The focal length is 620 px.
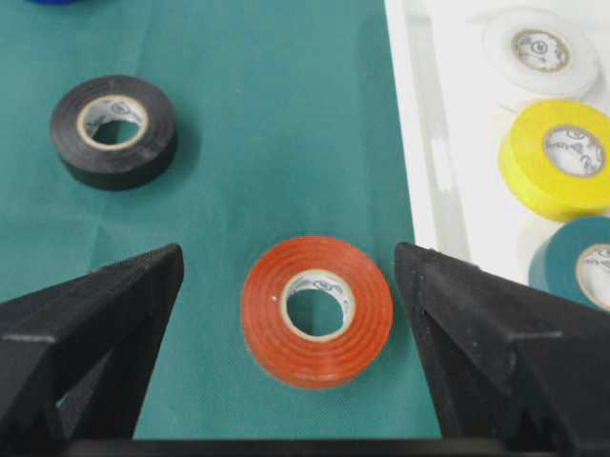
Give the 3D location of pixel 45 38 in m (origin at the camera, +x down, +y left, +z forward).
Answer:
(-0.122, 0.157, 0.379)

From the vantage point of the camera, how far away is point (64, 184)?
33.5 centimetres

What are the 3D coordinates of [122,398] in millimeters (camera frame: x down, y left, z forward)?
(31, 35, 121)

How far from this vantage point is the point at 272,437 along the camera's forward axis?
0.285 metres

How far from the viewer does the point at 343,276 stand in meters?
0.305

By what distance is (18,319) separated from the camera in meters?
0.097

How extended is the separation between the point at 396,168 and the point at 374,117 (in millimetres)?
38

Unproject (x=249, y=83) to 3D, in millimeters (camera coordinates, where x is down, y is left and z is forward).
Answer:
(-94, 32, 377)

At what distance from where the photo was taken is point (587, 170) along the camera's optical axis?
35.8 cm

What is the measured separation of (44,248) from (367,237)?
0.169 metres

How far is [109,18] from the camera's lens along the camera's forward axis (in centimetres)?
39.0

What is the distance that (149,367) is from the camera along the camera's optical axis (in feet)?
0.431

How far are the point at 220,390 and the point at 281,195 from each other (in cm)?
11.2

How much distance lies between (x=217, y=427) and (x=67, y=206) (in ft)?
0.467

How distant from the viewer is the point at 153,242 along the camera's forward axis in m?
0.324

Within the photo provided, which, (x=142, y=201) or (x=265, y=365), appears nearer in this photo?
(x=265, y=365)

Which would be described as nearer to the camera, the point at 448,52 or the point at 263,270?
the point at 263,270

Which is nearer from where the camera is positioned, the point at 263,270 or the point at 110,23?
the point at 263,270

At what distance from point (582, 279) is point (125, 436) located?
26.6cm

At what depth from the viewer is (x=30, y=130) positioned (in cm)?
34.8

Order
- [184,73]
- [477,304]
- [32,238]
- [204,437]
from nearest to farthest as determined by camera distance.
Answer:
[477,304]
[204,437]
[32,238]
[184,73]

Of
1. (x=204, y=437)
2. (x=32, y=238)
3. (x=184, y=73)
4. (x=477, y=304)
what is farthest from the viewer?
(x=184, y=73)

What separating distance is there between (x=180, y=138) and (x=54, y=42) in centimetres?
10.5
